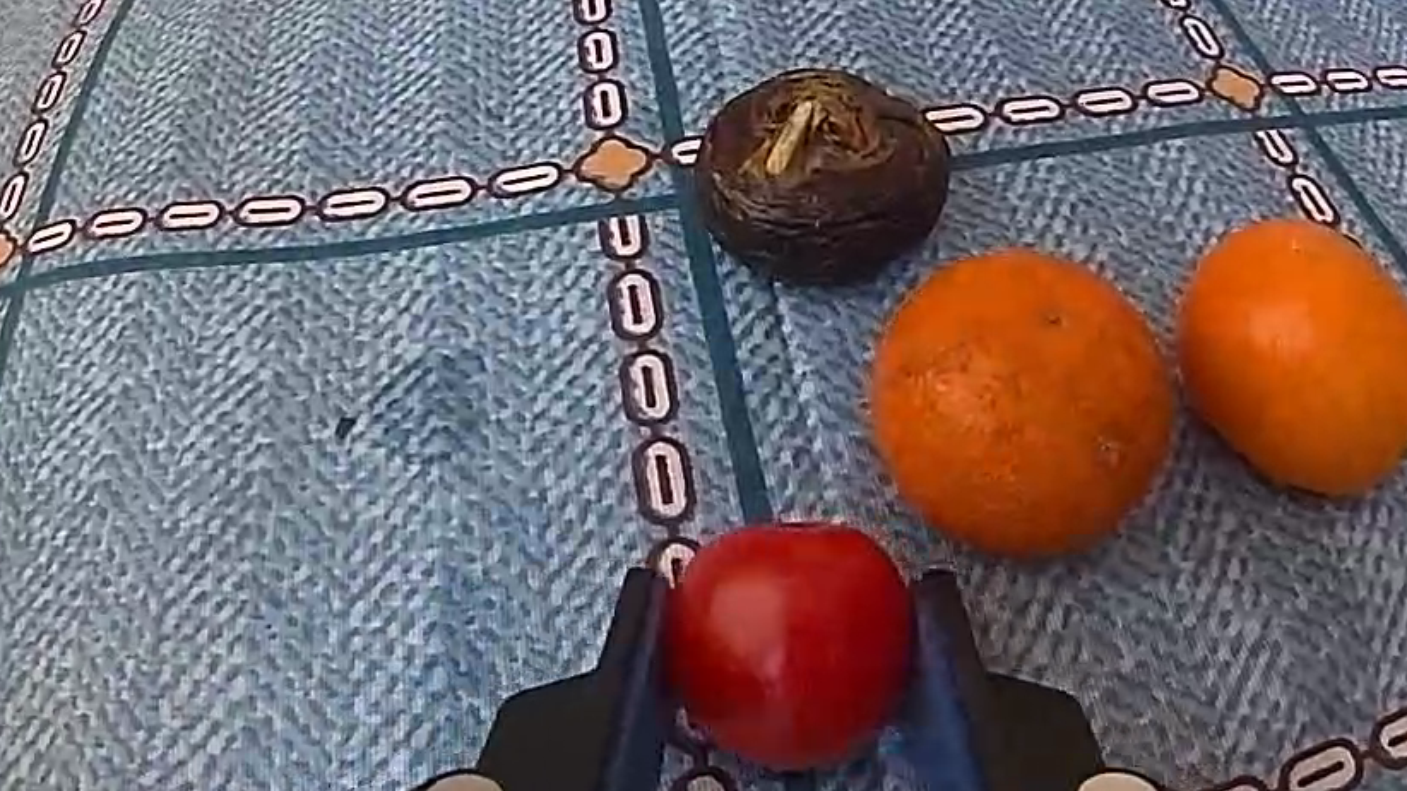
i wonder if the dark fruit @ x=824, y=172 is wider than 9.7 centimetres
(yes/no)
No.

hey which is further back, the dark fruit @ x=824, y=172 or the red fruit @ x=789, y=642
The dark fruit.

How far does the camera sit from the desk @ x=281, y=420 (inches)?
5.8 inches.

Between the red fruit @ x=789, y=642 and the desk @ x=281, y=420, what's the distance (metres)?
0.089 metres.

